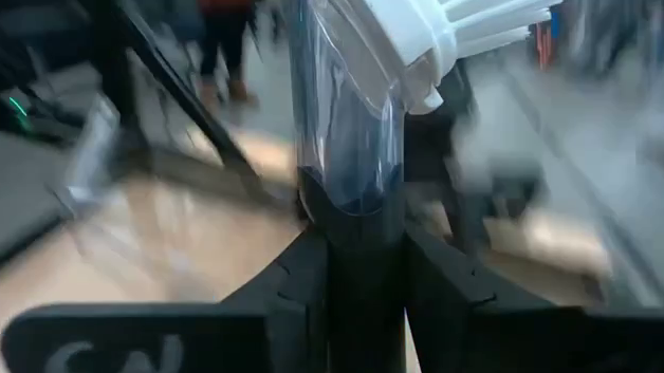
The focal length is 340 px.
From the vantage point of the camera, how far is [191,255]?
41.6 cm

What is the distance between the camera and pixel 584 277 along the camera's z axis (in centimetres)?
47.5

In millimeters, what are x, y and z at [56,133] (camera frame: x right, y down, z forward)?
(-442, -85, 539)

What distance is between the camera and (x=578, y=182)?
100.48 inches

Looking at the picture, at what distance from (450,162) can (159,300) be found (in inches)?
12.71

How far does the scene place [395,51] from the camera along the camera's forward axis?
0.090m

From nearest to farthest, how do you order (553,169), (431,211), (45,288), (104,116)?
(431,211) → (45,288) → (104,116) → (553,169)

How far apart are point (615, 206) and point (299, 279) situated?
9.891 feet

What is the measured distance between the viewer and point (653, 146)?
3429mm

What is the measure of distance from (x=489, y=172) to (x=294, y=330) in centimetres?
25.7

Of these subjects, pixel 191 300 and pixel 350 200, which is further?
pixel 191 300

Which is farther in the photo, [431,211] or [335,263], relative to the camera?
[431,211]

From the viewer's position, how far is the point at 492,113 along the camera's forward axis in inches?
137.12

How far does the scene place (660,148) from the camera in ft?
11.148

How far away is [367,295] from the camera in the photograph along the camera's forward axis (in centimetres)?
9.0

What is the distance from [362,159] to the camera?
92mm

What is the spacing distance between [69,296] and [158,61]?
0.274 metres

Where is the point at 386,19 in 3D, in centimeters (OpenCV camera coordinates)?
(1.4, -4.3, 8.8)

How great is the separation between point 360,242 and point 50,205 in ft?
1.673

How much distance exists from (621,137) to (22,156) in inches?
179.07

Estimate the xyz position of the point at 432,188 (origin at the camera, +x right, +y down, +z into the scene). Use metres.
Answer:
(0.082, 0.002, 0.277)

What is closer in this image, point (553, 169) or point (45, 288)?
point (45, 288)

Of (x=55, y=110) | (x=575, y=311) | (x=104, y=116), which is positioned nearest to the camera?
(x=575, y=311)
